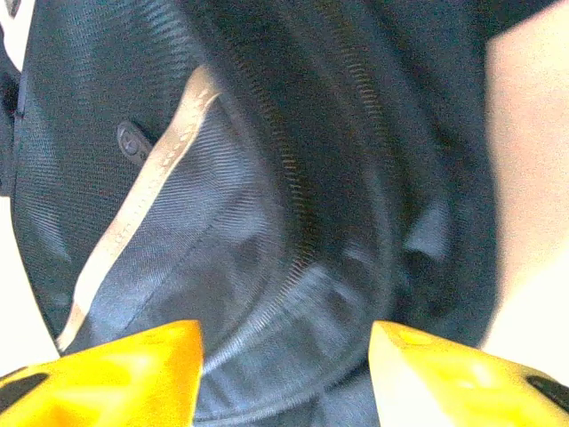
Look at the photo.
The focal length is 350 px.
<question>What depth would a depth sensor at the camera report for the spot at x=165, y=374? I need it in cm. Round it.</question>
<answer>7 cm.</answer>
<question>What depth would a depth sensor at the camera report for the spot at x=532, y=279? I need it in cm. Round it.</question>
<answer>16 cm.</answer>
<question>What depth would a depth sensor at the camera report for the spot at x=386, y=385? I need it in cm. Round it.</question>
<answer>8 cm.</answer>
